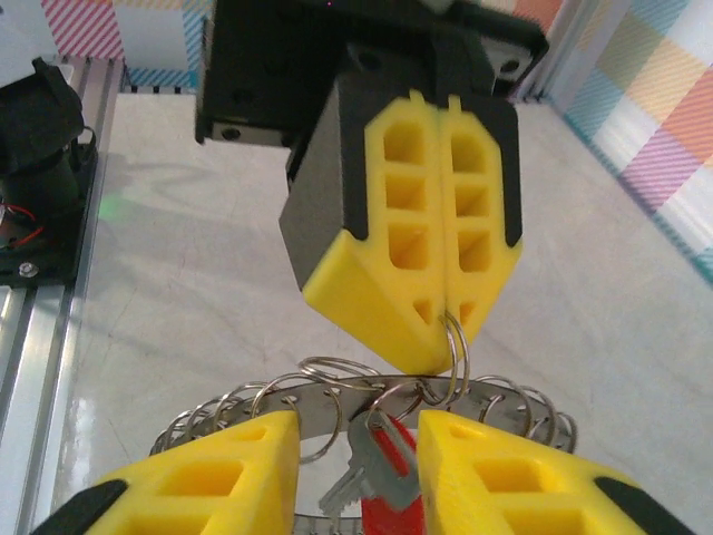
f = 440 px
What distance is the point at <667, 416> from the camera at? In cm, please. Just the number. 41.4
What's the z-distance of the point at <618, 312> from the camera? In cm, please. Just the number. 49.0
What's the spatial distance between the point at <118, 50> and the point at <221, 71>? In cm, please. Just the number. 65.7
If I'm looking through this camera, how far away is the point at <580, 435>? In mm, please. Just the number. 387
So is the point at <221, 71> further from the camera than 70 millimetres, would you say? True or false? True.
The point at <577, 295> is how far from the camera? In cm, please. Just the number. 49.5
